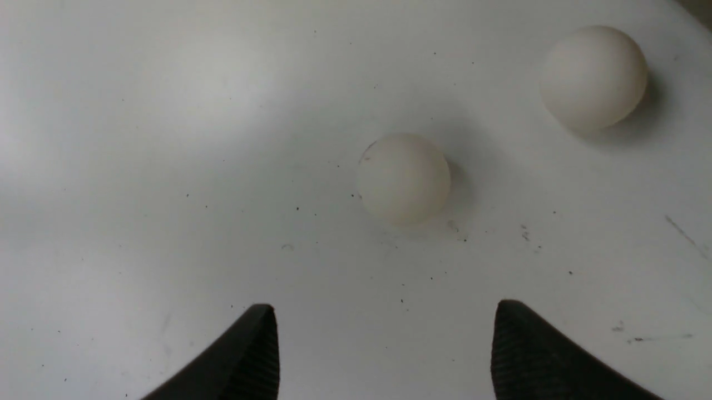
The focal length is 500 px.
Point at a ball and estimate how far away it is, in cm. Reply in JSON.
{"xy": [404, 170], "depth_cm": 21.3}
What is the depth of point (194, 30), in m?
0.27
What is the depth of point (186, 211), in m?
0.27
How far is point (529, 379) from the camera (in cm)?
9.2
